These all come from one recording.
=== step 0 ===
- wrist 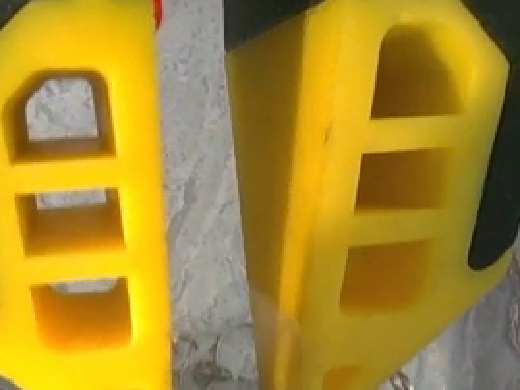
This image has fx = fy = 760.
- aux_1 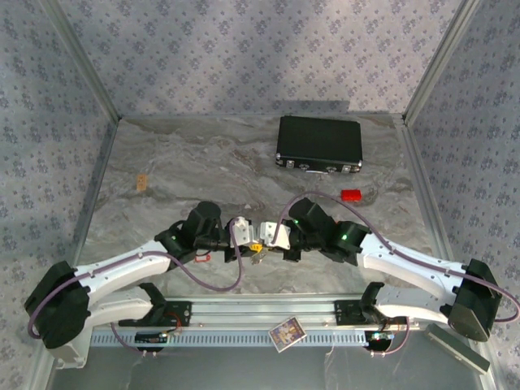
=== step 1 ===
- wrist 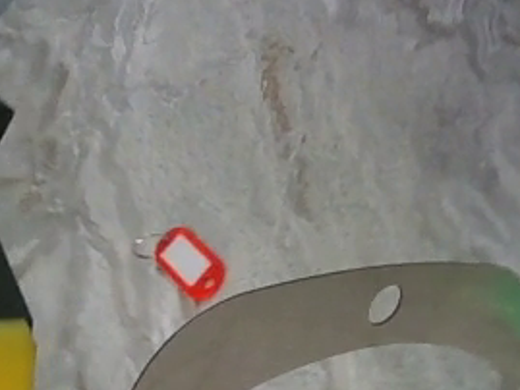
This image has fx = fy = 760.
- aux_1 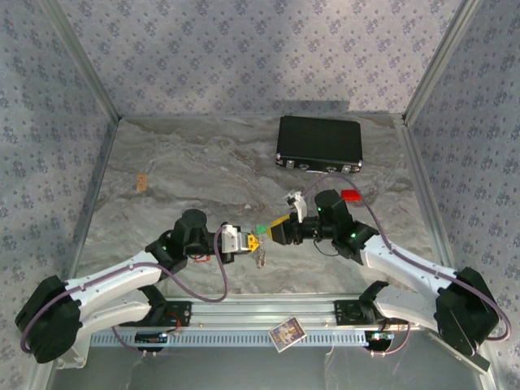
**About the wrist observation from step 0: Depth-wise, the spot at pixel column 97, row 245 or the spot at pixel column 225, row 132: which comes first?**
The spot at pixel column 97, row 245.

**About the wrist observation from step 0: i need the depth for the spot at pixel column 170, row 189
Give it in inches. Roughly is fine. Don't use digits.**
Eleven inches.

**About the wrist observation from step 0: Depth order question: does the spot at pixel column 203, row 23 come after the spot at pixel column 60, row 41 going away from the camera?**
Yes.

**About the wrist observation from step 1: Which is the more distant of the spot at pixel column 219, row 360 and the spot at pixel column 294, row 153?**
The spot at pixel column 294, row 153.

